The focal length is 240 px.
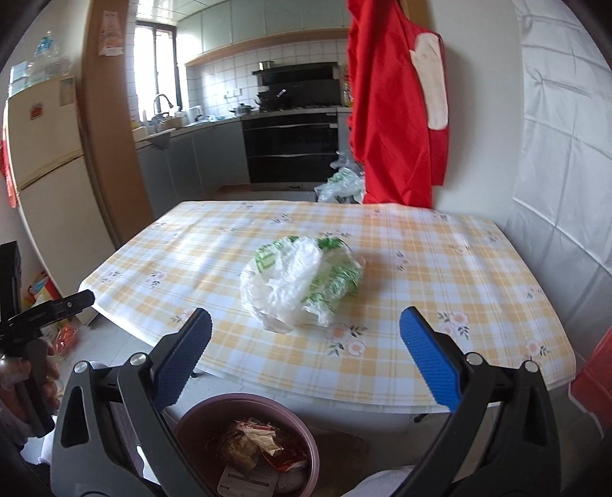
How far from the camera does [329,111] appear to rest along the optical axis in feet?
5.863

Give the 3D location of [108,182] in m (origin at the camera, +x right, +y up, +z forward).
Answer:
(-1.125, 0.354, 0.945)

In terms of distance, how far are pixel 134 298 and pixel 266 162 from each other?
1.992 metres

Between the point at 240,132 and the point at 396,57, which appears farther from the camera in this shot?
the point at 240,132

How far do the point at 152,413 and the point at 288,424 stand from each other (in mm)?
417

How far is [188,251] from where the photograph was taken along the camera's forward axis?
0.568 metres

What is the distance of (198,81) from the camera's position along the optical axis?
2.254m

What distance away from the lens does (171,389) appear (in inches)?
2.54

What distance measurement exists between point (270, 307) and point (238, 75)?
2.872 meters

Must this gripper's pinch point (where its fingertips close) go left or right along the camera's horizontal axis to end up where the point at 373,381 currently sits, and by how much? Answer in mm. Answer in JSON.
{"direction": "right", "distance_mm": 88}

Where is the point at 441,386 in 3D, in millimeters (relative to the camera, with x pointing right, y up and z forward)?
(49, -51, 63)

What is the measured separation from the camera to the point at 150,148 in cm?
130.0

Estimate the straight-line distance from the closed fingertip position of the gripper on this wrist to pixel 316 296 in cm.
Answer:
23.3

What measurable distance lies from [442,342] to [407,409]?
0.245 meters

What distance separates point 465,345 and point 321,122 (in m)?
2.003

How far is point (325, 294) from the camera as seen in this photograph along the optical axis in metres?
0.363

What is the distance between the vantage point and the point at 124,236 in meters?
1.127

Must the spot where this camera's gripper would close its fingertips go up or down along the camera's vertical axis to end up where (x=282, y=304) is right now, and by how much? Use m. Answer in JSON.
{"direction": "down", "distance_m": 0.053}

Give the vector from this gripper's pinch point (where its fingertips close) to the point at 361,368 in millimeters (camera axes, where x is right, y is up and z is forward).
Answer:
(75, -135, 160)

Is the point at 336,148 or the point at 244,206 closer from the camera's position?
the point at 244,206

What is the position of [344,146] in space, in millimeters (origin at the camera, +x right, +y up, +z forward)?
(325, 861, 1915)

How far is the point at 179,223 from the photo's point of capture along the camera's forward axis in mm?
720

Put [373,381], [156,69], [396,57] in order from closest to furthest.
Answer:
[373,381]
[396,57]
[156,69]

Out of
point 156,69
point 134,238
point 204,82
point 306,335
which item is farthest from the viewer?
point 204,82

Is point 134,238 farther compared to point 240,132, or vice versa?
point 240,132

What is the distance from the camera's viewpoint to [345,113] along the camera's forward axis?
1.759 meters

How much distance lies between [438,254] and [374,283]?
192mm
